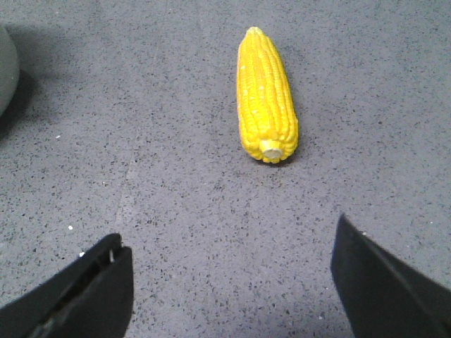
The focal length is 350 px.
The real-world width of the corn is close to 49 mm.
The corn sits 302 mm from the camera.
